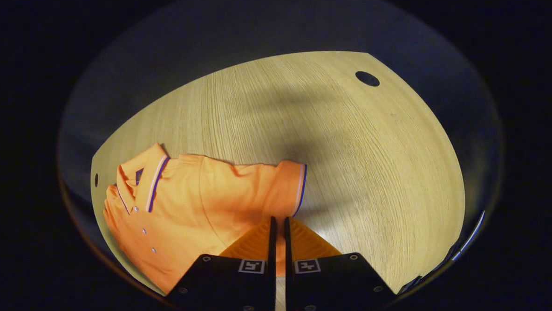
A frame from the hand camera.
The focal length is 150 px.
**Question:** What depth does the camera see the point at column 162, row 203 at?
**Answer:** about 165 mm

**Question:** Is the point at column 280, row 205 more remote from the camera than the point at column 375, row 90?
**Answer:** no

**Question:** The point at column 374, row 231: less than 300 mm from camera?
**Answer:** yes

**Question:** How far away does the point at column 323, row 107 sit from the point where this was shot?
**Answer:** about 202 mm

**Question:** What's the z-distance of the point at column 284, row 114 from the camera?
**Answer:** about 203 mm

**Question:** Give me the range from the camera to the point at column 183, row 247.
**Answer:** about 139 mm

